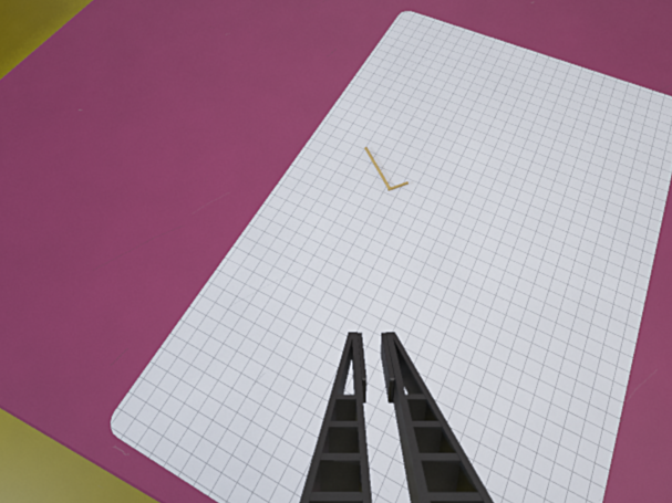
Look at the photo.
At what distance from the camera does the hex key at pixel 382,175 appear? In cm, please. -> Approximately 35.2 centimeters.
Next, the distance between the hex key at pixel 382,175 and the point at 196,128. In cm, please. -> Approximately 16.9 centimeters.
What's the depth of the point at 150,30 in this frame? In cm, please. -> Approximately 43.7 centimeters.
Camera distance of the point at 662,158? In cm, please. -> Approximately 36.5 centimeters.
